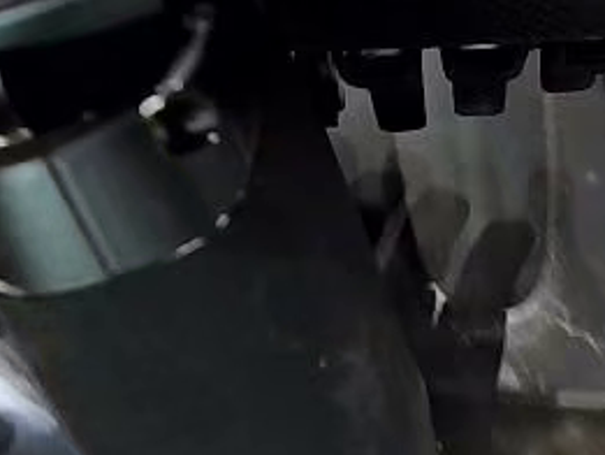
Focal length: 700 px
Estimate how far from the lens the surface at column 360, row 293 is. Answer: The surface at column 360, row 293 sits about 7.4 centimeters away.
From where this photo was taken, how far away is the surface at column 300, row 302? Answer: 6.7 centimeters, roughly.
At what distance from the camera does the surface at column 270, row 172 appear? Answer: I'd estimate 6.4 centimeters.
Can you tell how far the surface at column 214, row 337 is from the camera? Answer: Approximately 6.4 centimeters.
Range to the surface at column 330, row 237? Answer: Estimated at 7.0 centimeters.
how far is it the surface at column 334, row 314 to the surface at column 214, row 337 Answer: Around 1.3 centimeters, point to point.
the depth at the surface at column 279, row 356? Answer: 6.6 centimeters or so.
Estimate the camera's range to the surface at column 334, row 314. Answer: The camera is 7.0 centimeters from the surface at column 334, row 314.
